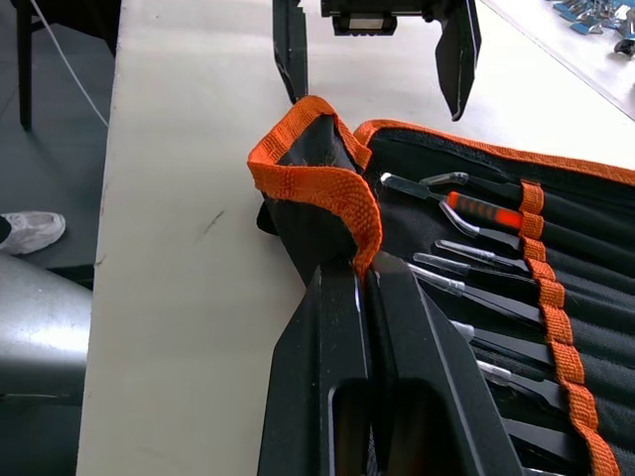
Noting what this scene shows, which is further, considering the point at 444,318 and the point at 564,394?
the point at 564,394

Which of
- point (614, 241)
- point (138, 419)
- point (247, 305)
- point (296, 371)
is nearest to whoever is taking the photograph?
point (296, 371)

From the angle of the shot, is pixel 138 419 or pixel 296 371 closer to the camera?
pixel 296 371

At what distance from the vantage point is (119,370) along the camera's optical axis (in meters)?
0.115

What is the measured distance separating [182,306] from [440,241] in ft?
0.354

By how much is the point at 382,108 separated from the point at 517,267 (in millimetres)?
120

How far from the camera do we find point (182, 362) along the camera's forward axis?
0.389 feet

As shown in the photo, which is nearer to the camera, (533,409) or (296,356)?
(296,356)

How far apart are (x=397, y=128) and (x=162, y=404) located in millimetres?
161

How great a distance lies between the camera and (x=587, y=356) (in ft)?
0.469

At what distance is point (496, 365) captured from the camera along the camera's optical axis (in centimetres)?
13.5

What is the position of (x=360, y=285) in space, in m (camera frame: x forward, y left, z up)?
(0.075, -0.008, -0.009)

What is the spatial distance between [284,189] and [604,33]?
0.499m

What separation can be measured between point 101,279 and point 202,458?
71 mm

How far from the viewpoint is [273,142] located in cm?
14.2

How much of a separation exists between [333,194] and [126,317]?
8.1 cm

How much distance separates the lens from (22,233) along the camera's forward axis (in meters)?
0.909

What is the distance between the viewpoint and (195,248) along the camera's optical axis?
0.482 feet

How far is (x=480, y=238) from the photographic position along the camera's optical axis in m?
0.177

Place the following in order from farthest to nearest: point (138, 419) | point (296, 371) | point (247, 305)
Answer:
point (247, 305) → point (138, 419) → point (296, 371)

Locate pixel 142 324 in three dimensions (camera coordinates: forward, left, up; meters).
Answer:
(0.125, 0.057, -0.029)

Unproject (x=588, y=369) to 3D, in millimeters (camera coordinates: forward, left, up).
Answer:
(139, -96, -48)

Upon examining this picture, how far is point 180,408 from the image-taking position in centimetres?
11.0
